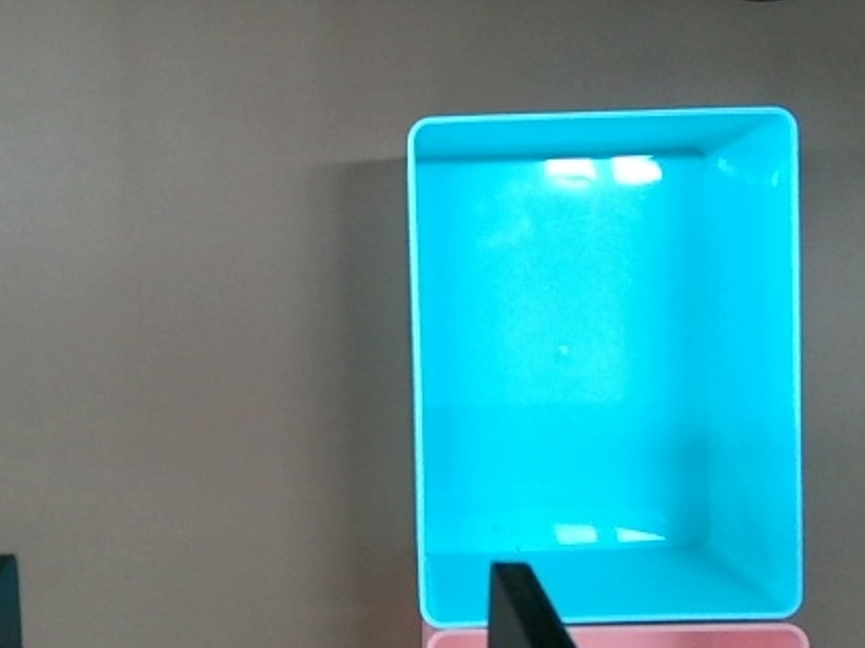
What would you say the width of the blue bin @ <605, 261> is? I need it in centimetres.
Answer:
approximately 24.9 cm
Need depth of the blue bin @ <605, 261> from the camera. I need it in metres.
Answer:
approximately 0.593 m
